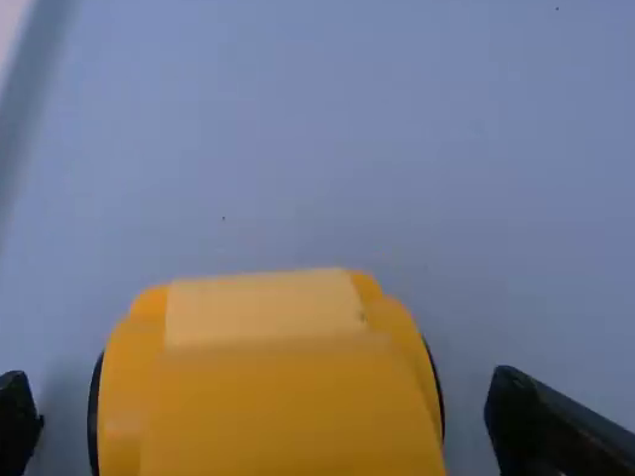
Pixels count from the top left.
1. Would you say the paler block seen at (x=261, y=308) is less than 2 inches from the gripper's fingertips?
Yes.
